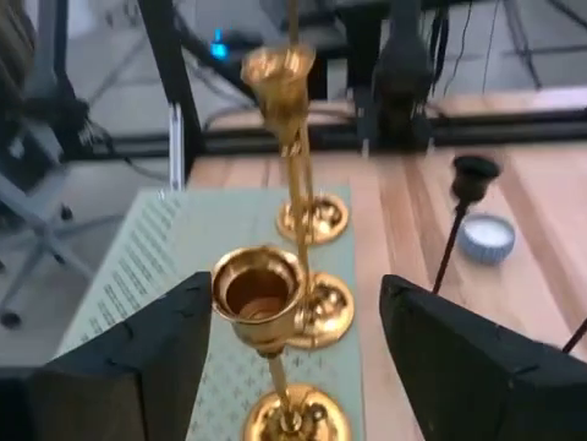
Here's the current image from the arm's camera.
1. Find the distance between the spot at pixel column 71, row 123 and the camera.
69.5 centimeters
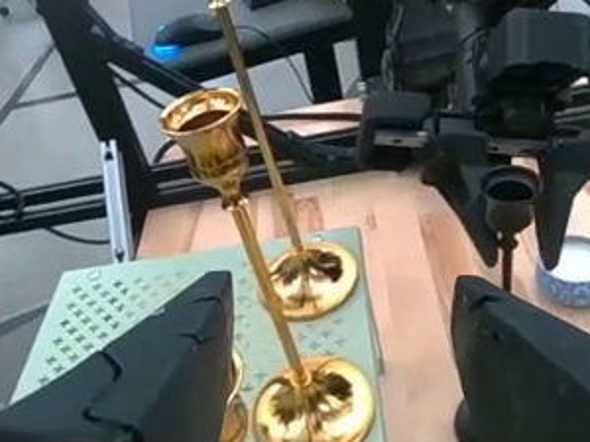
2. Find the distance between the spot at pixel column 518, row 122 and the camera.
36.5 centimeters
